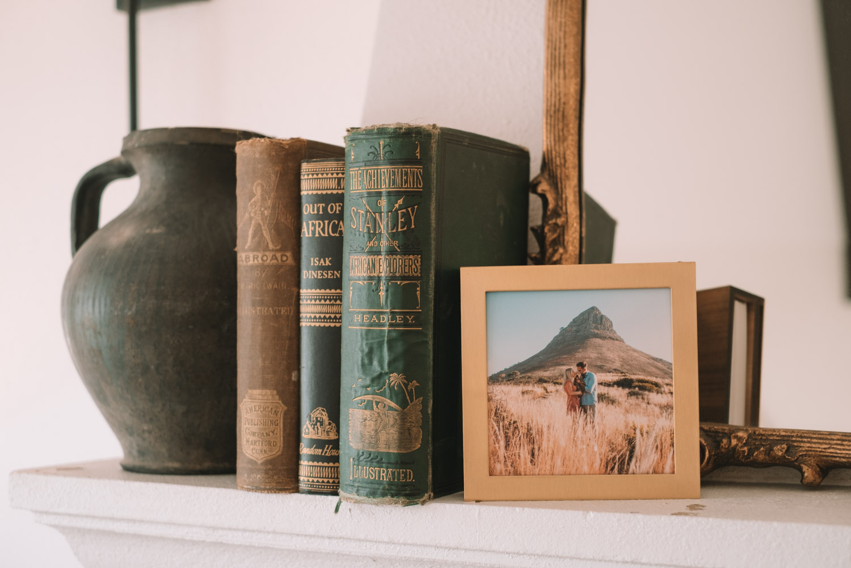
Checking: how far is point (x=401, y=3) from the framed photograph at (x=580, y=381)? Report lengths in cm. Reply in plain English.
A straight line from point (x=401, y=3) to the framed photograph at (x=580, y=381) would be 39.3 cm long.
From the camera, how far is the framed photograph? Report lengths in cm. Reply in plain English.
The framed photograph sits 62.7 cm from the camera.
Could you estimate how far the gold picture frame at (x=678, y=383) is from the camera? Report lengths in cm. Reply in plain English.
Seen from the camera, the gold picture frame at (x=678, y=383) lies at a depth of 62.6 cm.
